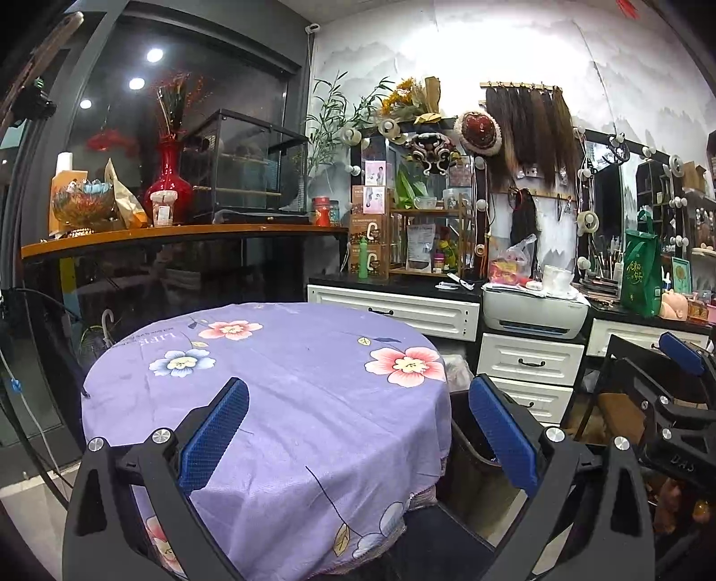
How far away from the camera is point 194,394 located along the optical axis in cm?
35.1

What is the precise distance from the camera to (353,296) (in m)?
1.19

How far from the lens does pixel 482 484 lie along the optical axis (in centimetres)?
42.5

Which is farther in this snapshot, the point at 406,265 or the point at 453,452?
the point at 406,265

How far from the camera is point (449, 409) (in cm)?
43.3

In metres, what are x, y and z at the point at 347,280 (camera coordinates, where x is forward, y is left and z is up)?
(1.239, 0.050, 0.086)

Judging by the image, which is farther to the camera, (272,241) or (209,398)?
(272,241)

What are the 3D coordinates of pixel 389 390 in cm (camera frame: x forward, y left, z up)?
(40.4, -4.7, -13.9)

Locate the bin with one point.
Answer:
(475, 452)

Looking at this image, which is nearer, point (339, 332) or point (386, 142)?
point (339, 332)

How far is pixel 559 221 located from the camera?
104.8 cm

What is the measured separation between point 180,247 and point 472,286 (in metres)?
2.18

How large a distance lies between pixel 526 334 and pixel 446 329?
31.4cm

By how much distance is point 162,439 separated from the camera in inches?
2.45

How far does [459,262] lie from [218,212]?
104.8 cm

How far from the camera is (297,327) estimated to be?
69.0 centimetres

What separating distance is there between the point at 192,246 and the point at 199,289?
0.51m

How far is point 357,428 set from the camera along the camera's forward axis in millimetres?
313
